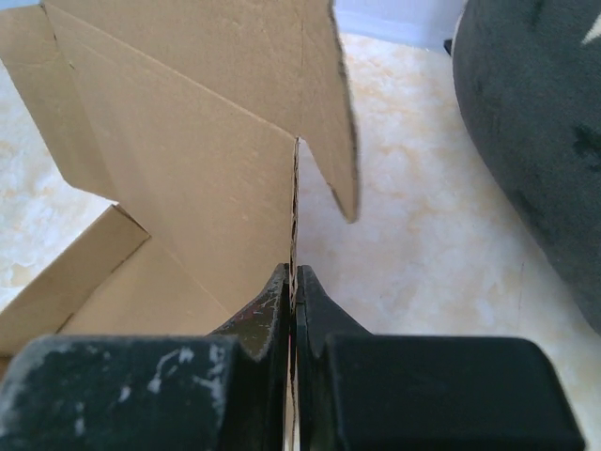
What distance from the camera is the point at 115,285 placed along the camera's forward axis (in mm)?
402

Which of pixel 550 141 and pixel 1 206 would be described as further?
pixel 1 206

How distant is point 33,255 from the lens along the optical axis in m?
0.435

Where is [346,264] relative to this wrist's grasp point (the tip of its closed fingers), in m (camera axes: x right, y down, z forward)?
(0.050, 0.016, 0.224)

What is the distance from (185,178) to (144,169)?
0.058 metres

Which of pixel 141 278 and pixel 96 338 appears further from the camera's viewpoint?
pixel 141 278

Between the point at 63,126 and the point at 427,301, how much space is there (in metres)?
0.363

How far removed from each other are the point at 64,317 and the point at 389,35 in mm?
515

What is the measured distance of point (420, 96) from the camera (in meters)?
0.434

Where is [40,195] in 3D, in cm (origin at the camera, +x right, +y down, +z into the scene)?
(-33.3, -4.2, 46.6)

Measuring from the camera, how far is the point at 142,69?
8.15 inches

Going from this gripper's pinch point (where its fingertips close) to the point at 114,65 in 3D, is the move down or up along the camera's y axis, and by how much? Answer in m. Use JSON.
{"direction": "up", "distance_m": 0.121}

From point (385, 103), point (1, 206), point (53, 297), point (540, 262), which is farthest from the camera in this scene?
point (1, 206)

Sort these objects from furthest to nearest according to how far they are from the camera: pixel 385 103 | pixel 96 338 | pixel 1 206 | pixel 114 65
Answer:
pixel 1 206 → pixel 385 103 → pixel 114 65 → pixel 96 338

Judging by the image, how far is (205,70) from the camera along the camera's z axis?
17.3 cm

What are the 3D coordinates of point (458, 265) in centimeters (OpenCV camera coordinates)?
(15.4, 3.6, 35.6)

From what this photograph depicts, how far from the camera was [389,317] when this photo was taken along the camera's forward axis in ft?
1.142

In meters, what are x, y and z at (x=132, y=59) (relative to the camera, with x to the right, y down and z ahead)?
(-0.095, -0.096, 0.207)

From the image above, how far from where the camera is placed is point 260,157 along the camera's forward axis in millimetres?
180

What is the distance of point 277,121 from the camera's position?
0.526 ft

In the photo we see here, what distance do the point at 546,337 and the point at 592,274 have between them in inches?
4.39

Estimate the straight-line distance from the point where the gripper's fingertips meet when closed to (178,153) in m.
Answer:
0.129

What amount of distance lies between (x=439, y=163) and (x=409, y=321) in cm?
17.4

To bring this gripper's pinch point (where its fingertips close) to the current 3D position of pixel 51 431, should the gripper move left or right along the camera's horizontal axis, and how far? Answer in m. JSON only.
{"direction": "left", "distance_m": 0.016}

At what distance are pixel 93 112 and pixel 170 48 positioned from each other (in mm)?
144

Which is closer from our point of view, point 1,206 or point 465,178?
point 465,178

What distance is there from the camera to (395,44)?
18.47 inches
